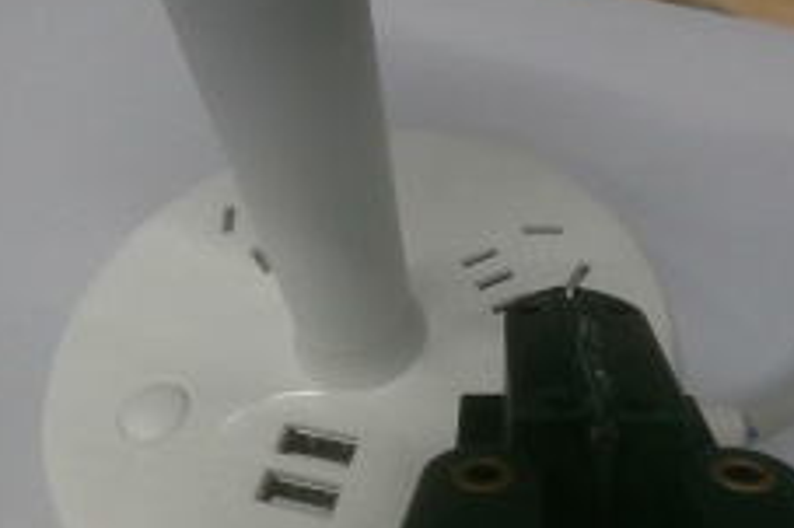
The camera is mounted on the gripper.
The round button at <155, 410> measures 12 millimetres across.
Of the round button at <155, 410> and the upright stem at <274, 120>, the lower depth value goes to the upright stem.
